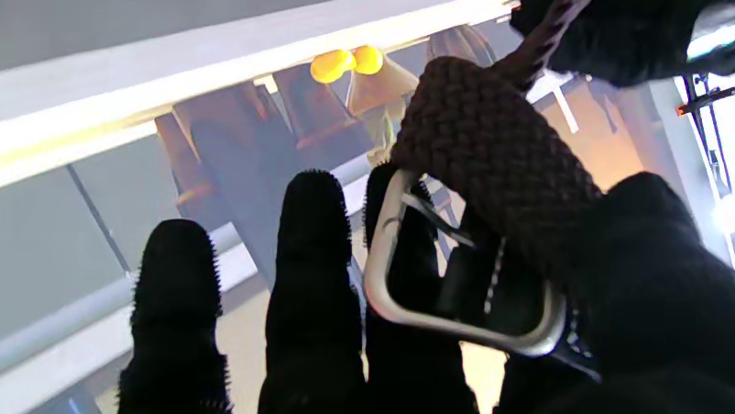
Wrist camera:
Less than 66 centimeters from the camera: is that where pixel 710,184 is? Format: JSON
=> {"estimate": false}
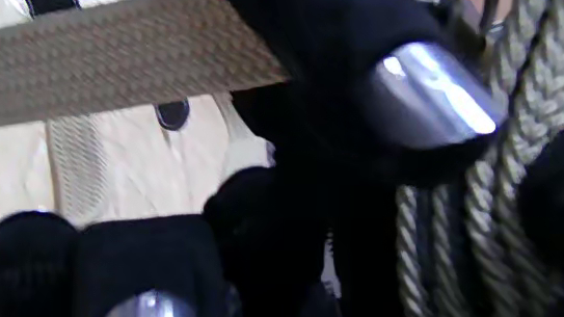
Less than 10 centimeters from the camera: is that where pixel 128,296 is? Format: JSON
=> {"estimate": true}
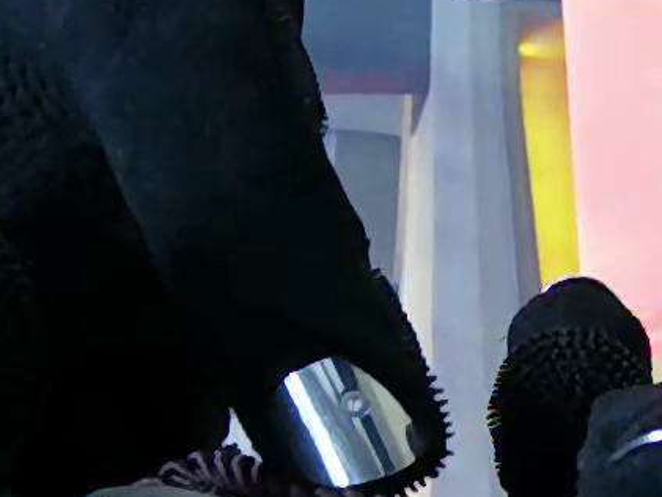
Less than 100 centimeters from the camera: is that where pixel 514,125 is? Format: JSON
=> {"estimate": true}
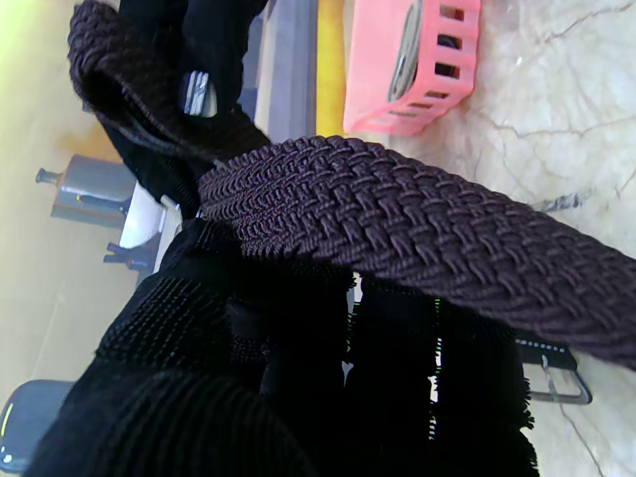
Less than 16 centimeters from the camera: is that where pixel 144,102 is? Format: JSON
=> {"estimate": true}
